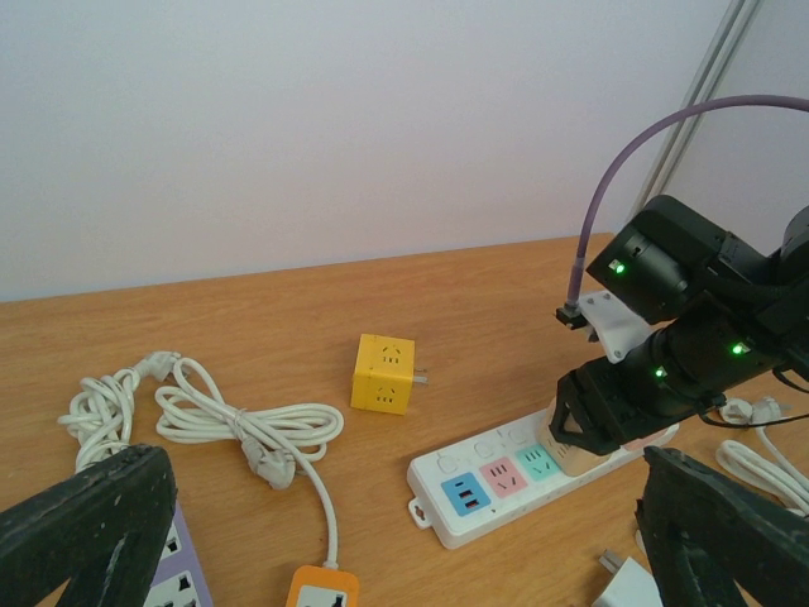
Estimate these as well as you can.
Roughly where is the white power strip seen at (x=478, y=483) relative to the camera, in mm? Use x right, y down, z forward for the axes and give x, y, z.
(69, 163, 438)
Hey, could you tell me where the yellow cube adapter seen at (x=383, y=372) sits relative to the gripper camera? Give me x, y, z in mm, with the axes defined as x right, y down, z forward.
(-16, 71, 488)
